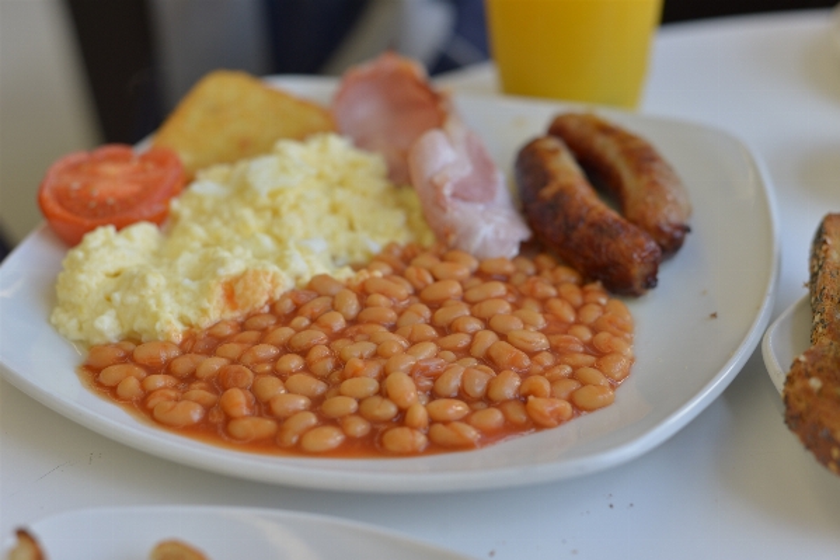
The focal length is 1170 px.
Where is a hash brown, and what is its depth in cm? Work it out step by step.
Position in the image: (236, 120)
Edge pixels: (156, 132), (327, 108)
Span in the image = √((327 − 156)² + (132 − 108)²) = 173 px
Physical span ≈ 7.4 cm
Depth = focal length × physical span / span in the image = 1170 × 7.4 / 173 = 50.0 cm
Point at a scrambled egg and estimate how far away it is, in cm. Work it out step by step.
Position in the image: (236, 243)
Edge pixels: (53, 313), (412, 190)
Span in the image = √((412 − 53)² + (313 − 190)²) = 379 px
Physical span ≈ 13.5 cm
Depth = focal length × physical span / span in the image = 1170 × 13.5 / 379 = 41.7 cm
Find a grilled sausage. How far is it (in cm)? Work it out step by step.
Position in the image: (582, 221)
Edge pixels: (519, 152), (647, 289)
Span in the image = √((647 − 519)² + (289 − 152)²) = 187 px
Physical span ≈ 6.7 cm
Depth = focal length × physical span / span in the image = 1170 × 6.7 / 187 = 41.9 cm
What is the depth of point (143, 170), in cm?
45.3
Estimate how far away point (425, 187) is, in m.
0.436
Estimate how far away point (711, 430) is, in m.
0.368
